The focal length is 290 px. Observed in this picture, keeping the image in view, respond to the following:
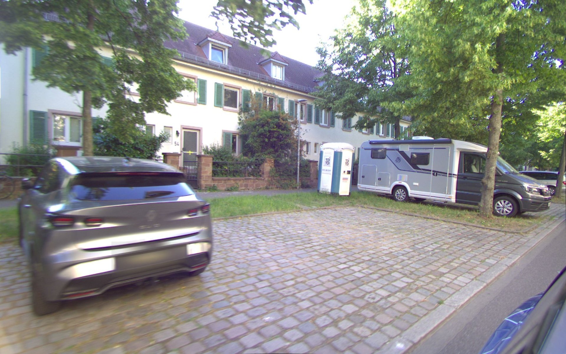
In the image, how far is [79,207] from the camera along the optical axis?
251 centimetres

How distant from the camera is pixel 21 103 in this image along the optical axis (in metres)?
11.7

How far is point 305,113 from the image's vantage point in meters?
18.6

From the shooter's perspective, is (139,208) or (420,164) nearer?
(139,208)

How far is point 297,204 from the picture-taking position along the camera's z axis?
370 inches

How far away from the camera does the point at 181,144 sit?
1596cm

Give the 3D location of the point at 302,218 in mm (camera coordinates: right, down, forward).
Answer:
(624, 1148, 7832)

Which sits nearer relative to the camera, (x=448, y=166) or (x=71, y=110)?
(x=448, y=166)

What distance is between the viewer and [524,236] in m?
6.90

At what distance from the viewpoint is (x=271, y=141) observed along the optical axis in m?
15.3

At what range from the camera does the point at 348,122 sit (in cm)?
2544

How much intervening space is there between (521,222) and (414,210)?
8.98 feet

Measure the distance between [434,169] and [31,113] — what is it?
16242mm

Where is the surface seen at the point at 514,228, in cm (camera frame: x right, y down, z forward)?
(610, 136, 758)

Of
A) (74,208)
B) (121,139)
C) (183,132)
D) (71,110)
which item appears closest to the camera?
(74,208)

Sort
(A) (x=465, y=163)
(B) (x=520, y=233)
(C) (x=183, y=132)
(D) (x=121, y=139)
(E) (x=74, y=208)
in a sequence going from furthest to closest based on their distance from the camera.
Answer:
(C) (x=183, y=132), (A) (x=465, y=163), (D) (x=121, y=139), (B) (x=520, y=233), (E) (x=74, y=208)

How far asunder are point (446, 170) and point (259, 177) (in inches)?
317

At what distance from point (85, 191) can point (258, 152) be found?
41.7 feet

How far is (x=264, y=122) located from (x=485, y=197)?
965 centimetres

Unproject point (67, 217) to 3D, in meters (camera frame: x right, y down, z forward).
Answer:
(-1.84, 0.37, 2.54)

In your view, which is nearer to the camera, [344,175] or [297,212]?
[297,212]

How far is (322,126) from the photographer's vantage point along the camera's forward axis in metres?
23.3

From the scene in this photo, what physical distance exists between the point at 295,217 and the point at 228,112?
454 inches
